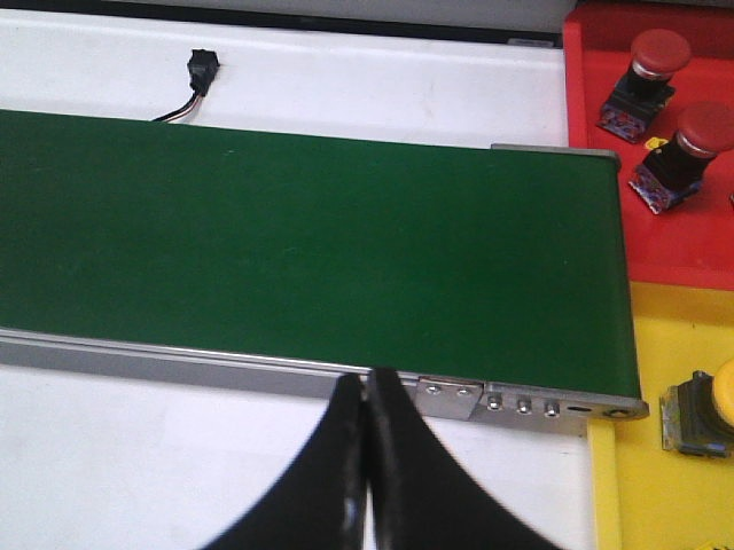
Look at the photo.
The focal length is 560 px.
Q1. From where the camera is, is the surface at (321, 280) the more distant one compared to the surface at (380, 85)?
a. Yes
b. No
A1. b.

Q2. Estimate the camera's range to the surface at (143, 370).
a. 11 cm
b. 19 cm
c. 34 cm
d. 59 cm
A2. c.

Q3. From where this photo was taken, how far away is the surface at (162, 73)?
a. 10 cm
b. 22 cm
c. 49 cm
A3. c.

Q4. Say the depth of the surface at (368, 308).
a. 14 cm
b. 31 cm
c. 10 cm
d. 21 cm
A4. b.

